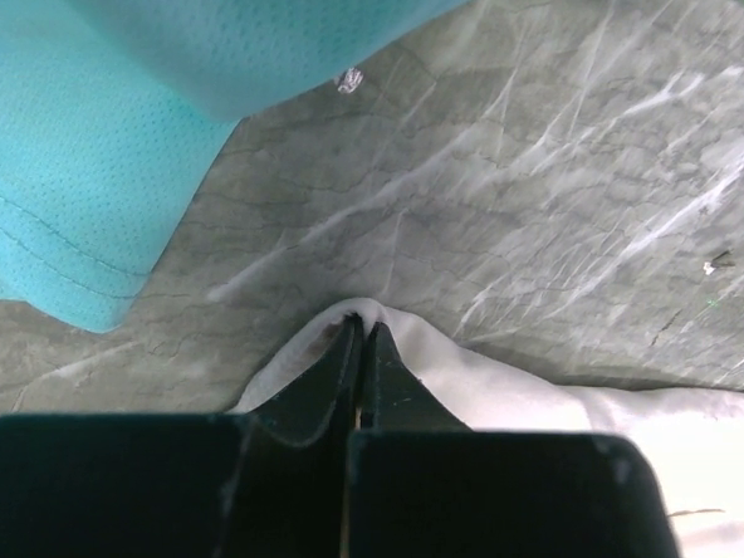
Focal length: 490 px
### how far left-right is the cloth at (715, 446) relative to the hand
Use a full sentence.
The side offset from the fingertips to the cloth at (715, 446) works out to 21.3cm to the right.

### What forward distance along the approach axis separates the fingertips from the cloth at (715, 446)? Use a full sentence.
The along-axis distance from the fingertips to the cloth at (715, 446) works out to 3.4cm.

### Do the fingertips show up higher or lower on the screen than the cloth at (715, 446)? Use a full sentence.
The fingertips are higher in the picture.

